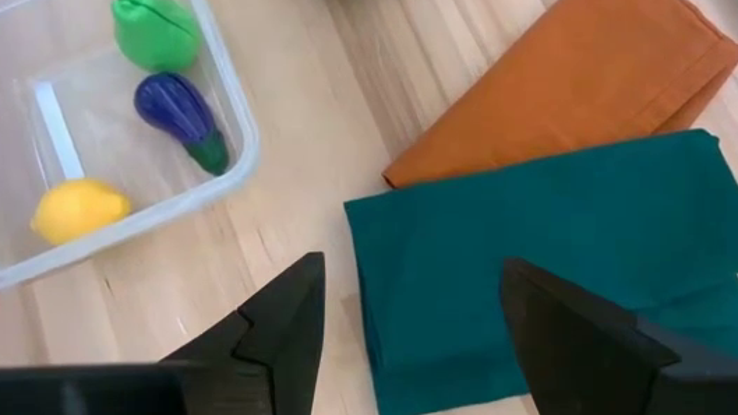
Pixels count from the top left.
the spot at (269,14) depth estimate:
318 mm
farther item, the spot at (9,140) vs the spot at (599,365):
the spot at (9,140)
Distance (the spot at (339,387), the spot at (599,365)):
228 mm
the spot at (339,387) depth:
277 mm
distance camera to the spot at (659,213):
274 mm
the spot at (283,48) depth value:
314 mm
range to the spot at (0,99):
305 mm
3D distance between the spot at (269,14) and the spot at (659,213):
287 mm
